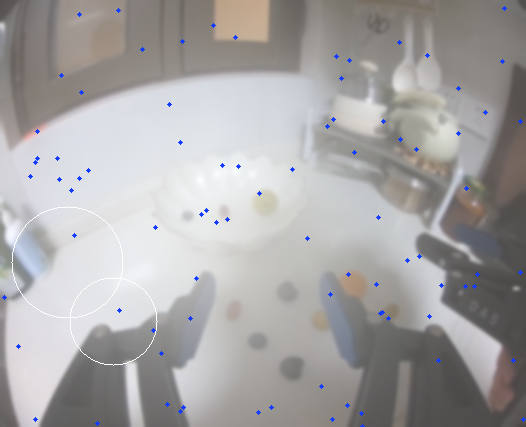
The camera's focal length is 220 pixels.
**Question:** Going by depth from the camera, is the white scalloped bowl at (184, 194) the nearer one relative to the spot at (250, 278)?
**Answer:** nope

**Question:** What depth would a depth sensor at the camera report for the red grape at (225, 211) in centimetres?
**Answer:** 40.8 centimeters

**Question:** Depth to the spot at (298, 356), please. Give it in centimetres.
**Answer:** 22.5 centimeters

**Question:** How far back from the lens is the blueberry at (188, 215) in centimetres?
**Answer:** 39.8 centimeters

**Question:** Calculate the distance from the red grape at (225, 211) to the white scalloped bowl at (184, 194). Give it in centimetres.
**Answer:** 10.4 centimeters

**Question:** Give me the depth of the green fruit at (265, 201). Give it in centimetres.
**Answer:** 39.9 centimeters

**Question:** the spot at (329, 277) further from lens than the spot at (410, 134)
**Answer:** nope

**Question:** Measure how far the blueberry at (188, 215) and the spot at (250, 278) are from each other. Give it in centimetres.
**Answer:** 17.3 centimeters

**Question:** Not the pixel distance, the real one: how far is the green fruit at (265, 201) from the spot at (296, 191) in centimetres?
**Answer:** 6.3 centimeters

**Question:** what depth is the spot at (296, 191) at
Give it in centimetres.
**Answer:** 41.0 centimeters

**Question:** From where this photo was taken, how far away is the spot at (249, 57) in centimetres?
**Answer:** 46.5 centimeters

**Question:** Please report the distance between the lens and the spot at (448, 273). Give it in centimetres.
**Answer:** 9.4 centimeters

